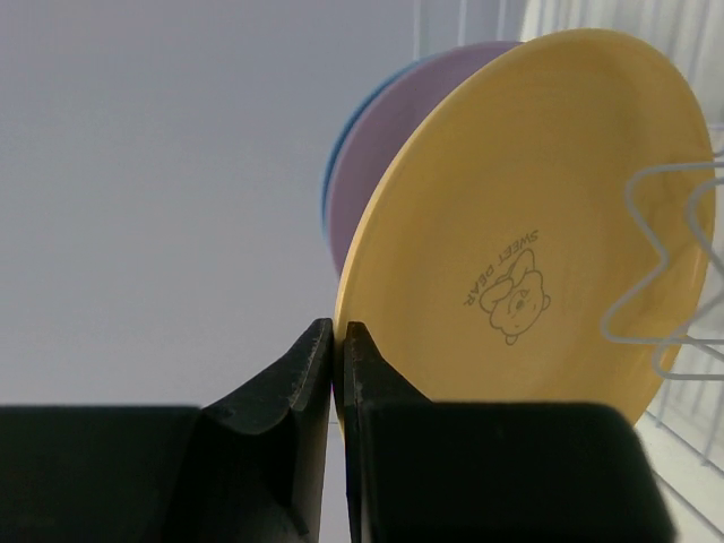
1. Find a yellow plate and give the pixel. Don't guess: give N/A if it isn't shown.
x=532, y=216
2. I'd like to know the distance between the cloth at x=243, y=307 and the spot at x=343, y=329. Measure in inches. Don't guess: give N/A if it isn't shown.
N/A
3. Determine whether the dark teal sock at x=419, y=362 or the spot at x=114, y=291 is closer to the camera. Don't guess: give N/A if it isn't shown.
N/A
